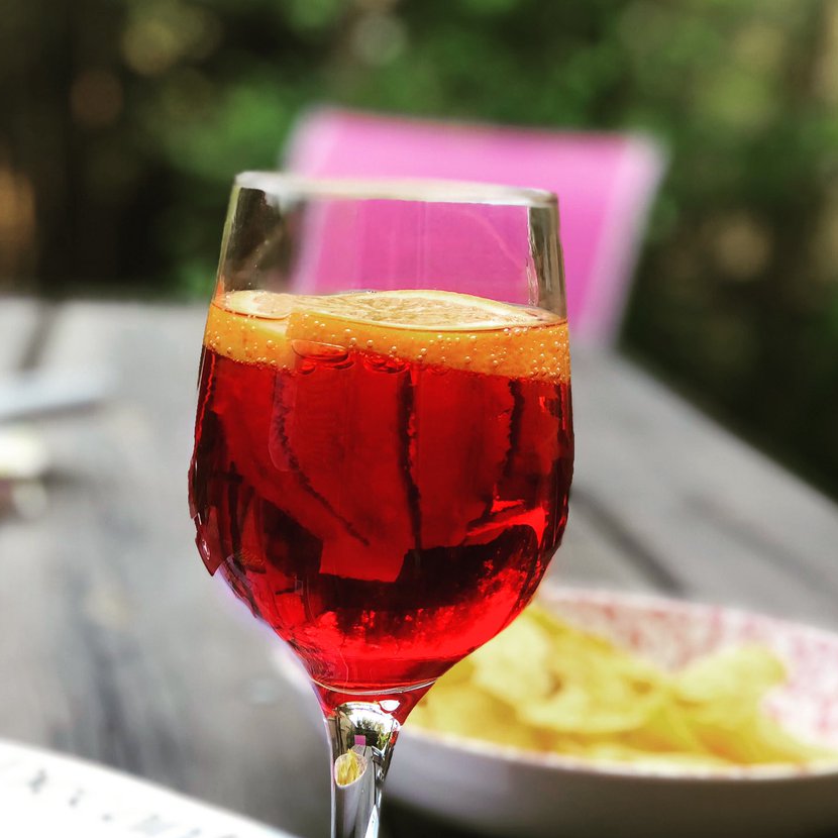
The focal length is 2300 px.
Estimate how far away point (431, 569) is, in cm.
46.3
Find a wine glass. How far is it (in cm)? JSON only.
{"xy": [372, 558], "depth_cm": 45.9}
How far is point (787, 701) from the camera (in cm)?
64.4
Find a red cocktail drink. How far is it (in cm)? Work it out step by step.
Pixel: (383, 473)
Edge pixels: (376, 295), (387, 687)
Size in pixels = √((387 - 376)² + (687 - 295)²) = 392 px
Real size ≈ 7.9 cm
Depth = focal length × real size / size in pixels = 2300 × 7.9 / 392 = 46.4 cm
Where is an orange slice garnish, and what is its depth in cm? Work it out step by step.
Pixel: (390, 331)
Edge pixels: (208, 320), (564, 341)
Size in pixels = √((564 - 208)² + (341 - 320)²) = 357 px
Real size ≈ 7.2 cm
Depth = focal length × real size / size in pixels = 2300 × 7.2 / 357 = 46.4 cm
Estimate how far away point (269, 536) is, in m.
0.47
